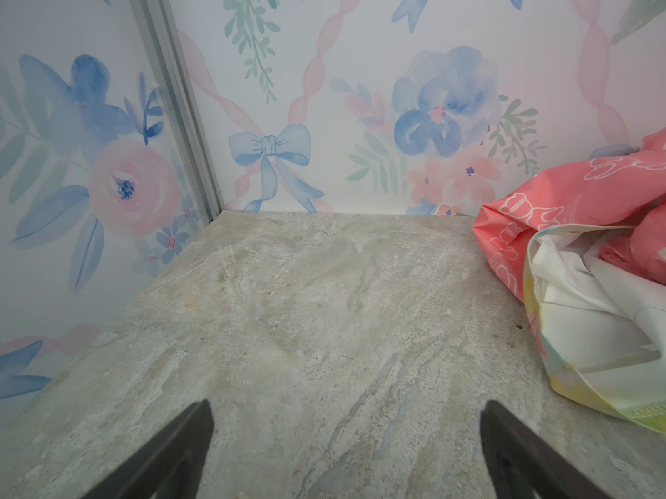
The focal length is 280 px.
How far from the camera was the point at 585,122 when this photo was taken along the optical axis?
0.384 m

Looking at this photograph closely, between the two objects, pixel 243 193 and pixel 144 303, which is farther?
pixel 243 193

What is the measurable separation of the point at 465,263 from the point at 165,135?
0.467 meters

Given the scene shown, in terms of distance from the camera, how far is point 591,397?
17.3 centimetres

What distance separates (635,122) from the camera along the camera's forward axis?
0.375 metres

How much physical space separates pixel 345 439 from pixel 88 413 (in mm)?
198

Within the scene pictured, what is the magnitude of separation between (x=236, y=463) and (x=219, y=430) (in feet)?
0.092

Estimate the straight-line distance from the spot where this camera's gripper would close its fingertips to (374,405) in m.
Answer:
0.131

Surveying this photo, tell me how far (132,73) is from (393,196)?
40.3cm

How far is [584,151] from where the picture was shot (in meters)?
0.401

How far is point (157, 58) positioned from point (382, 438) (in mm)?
517

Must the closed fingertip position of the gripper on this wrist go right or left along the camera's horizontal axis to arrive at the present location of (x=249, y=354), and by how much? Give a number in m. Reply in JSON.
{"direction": "left", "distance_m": 0.078}

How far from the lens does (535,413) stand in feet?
0.631

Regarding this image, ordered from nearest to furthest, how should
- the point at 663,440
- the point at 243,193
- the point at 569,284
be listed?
the point at 663,440
the point at 569,284
the point at 243,193

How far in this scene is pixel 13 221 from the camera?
0.269m

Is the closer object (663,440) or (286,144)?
(663,440)

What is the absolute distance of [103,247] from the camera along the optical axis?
1.159ft

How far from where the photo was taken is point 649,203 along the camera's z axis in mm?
221

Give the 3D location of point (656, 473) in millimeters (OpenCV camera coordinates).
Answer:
(198, 128, 158)

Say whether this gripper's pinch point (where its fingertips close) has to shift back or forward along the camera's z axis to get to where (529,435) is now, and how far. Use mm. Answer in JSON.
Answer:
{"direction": "back", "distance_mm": 21}

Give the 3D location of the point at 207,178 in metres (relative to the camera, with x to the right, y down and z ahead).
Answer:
(-0.217, -0.115, 0.499)

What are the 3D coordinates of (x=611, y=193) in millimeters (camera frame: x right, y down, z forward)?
(241, -45, 231)

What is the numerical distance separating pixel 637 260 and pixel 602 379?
0.399 feet

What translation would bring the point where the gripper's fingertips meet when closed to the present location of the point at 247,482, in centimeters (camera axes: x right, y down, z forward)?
(-5.7, 8.4, 8.2)

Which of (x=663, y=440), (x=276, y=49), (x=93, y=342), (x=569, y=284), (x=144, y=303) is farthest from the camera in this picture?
(x=276, y=49)

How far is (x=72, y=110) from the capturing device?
31.7 cm

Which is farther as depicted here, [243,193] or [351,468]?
[243,193]
